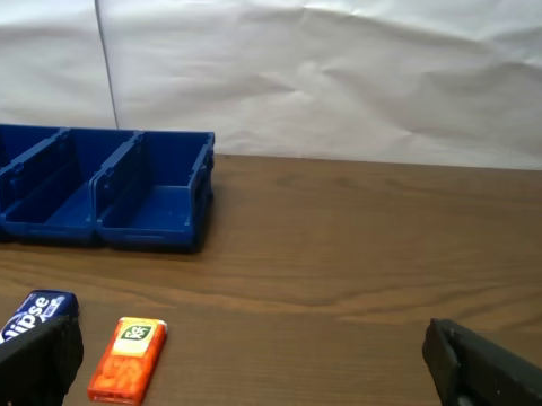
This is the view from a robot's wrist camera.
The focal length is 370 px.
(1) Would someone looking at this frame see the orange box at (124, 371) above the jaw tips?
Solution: No
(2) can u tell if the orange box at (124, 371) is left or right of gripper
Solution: Left
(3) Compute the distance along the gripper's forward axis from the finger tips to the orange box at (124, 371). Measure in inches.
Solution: About 3.7 in
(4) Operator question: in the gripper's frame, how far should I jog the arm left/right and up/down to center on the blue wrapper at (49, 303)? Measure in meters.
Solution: 0.169 m left / 0.134 m down
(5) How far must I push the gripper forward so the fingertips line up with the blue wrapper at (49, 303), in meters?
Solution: About 0.145 m
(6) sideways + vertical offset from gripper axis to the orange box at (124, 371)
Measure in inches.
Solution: 3.7 in left / 5.8 in down
